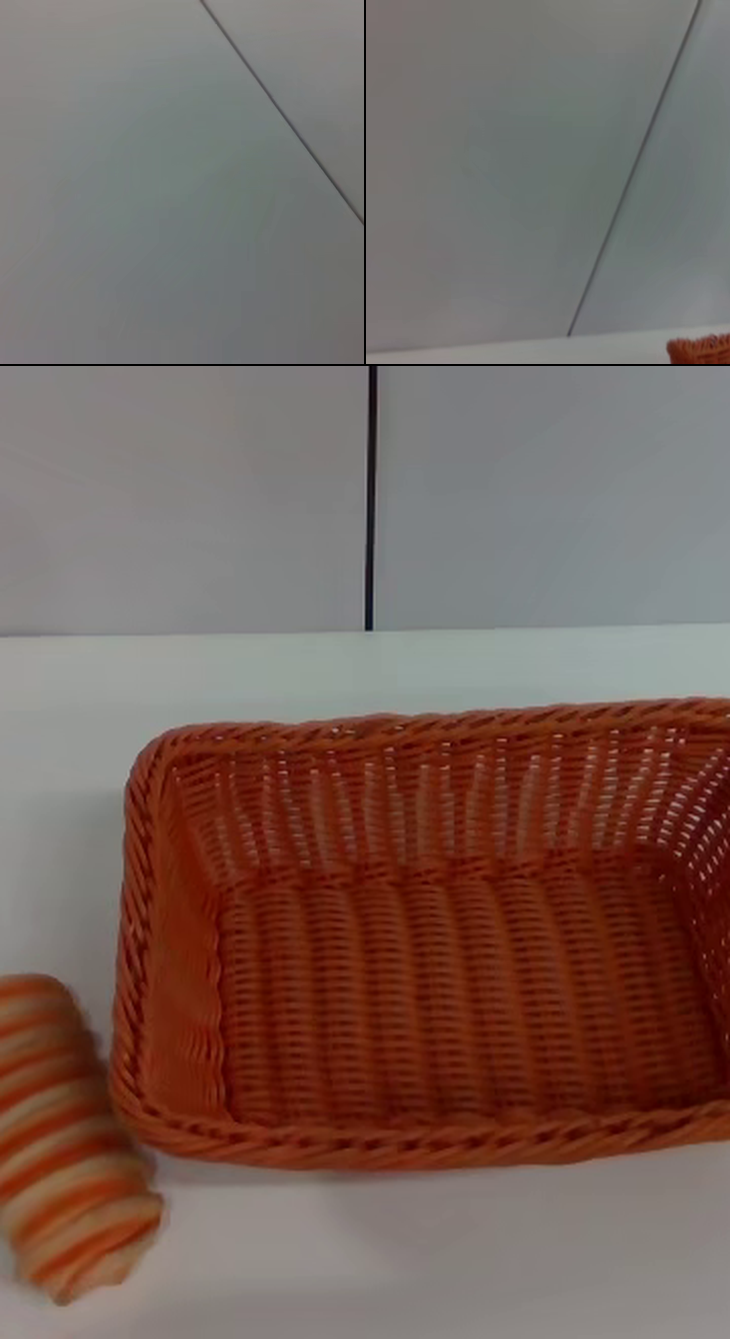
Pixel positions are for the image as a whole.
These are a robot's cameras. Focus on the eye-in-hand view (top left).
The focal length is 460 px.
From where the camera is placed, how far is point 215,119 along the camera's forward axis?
51.4cm

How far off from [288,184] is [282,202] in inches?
0.87

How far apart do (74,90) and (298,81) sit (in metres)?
0.259

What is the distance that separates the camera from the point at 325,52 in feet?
1.854

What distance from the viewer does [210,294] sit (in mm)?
438

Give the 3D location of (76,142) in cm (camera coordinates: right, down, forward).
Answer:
(-11.0, -4.1, 48.4)

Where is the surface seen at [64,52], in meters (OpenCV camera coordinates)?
(-0.132, -0.146, 0.526)

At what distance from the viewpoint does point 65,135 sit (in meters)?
0.486

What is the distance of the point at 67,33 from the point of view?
536mm

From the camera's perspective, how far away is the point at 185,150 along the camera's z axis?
49.5 cm

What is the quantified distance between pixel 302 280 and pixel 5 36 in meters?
0.414

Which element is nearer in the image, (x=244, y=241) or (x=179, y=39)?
(x=244, y=241)

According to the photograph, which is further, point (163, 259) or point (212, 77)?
point (212, 77)

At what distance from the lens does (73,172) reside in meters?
0.471

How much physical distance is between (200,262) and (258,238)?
0.213 ft

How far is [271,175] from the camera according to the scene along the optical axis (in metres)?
0.494
